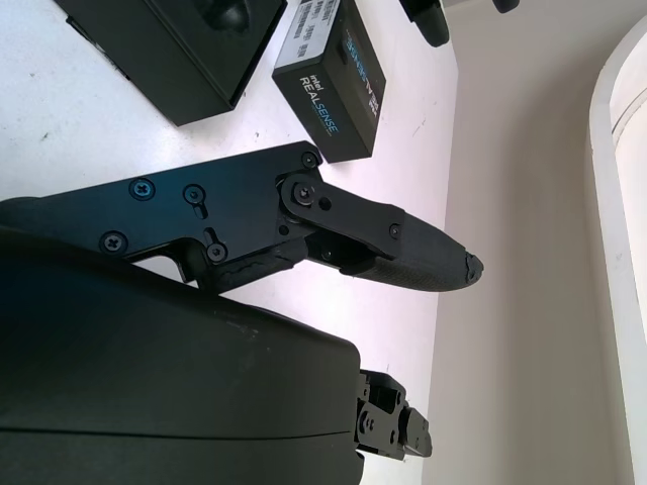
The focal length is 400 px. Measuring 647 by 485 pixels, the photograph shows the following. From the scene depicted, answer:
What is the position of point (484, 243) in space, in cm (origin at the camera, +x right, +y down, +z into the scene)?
(24.9, 0.0, 64.8)

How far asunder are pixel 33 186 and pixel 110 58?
0.065 meters

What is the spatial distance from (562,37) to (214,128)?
79.8cm

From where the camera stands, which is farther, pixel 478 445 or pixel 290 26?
pixel 478 445

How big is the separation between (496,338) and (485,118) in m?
0.410

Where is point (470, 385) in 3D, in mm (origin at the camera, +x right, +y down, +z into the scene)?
(199, 204, 568)

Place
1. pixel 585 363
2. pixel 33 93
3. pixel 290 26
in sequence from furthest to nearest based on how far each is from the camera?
pixel 585 363
pixel 290 26
pixel 33 93

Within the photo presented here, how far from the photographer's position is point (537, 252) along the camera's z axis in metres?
0.610

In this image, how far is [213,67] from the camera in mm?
171

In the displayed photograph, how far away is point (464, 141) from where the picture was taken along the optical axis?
29.02 inches

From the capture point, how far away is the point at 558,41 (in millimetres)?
749

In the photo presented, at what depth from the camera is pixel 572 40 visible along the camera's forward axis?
738 millimetres

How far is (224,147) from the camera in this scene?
0.233m

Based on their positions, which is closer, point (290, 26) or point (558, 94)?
point (290, 26)

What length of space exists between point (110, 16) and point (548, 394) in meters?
0.604

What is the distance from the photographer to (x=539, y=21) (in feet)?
2.573

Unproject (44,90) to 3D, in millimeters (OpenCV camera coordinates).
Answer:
(-113, -60, 154)

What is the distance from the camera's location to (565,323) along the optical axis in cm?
55.3

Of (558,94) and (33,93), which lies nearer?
(33,93)

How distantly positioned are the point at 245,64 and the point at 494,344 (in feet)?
1.751

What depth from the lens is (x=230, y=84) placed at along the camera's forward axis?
18.0 cm

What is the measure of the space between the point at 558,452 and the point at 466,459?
0.374 ft

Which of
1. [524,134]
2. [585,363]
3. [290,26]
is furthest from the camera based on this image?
[524,134]
